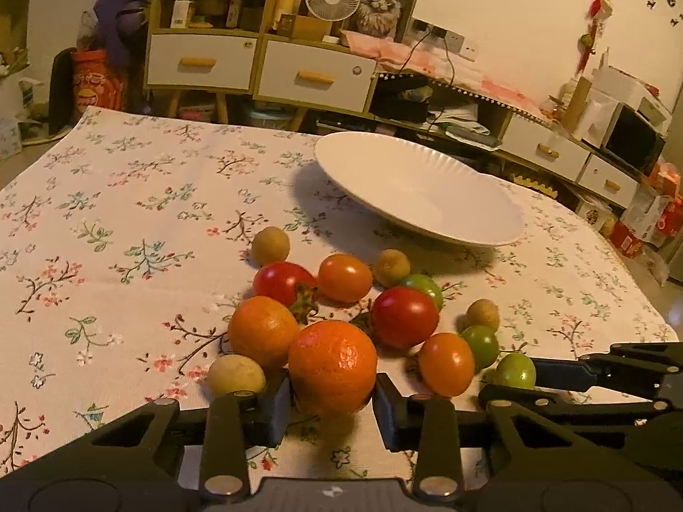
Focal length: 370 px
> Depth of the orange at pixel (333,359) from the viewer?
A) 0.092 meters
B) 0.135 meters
B
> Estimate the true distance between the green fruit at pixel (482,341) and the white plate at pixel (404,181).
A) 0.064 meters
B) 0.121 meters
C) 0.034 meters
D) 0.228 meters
D
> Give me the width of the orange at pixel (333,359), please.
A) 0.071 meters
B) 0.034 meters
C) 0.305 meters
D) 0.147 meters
B
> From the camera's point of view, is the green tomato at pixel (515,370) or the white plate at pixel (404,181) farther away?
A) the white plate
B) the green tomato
A
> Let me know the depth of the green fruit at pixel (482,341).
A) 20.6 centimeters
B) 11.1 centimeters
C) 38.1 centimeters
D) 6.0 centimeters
A
